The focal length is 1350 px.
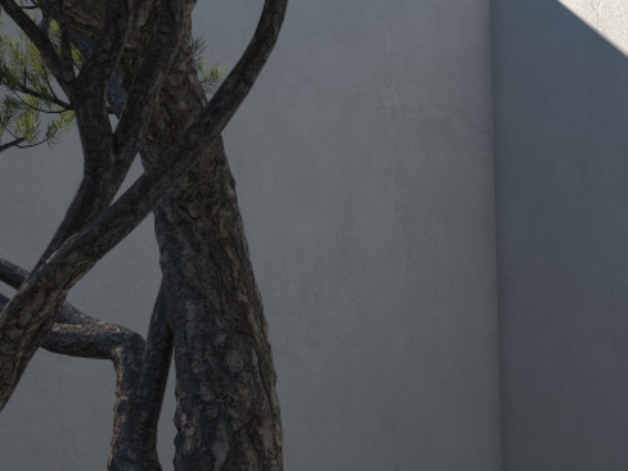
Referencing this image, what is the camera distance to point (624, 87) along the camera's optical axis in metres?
5.41

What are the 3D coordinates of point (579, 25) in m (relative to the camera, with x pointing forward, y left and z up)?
(5.63, -1.11, 0.88)

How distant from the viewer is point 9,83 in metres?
2.09

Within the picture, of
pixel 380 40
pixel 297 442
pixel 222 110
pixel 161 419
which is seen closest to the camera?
pixel 222 110

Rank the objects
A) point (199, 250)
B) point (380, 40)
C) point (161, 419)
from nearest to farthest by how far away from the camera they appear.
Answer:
point (199, 250) → point (161, 419) → point (380, 40)

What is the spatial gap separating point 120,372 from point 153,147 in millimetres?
311

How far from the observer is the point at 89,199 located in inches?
51.3

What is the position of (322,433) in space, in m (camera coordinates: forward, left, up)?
(5.38, -0.03, -0.79)

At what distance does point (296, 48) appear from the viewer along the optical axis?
216 inches

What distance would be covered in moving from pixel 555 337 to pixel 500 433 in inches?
21.5

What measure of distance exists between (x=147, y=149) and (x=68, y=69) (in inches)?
21.8

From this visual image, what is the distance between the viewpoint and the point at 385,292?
5620 mm

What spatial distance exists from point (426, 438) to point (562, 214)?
1106 millimetres

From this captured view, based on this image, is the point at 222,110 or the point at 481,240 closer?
the point at 222,110

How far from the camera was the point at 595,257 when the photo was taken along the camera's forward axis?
5497 mm

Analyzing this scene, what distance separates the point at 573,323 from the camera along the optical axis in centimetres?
558

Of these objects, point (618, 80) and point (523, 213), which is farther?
point (523, 213)

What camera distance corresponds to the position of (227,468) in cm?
170

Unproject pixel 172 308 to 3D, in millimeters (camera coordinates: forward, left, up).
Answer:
(1835, 189, -98)

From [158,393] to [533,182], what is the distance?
4.17 m

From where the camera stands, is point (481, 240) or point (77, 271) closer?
point (77, 271)

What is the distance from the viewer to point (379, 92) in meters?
5.70

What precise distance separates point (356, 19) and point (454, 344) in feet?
4.72
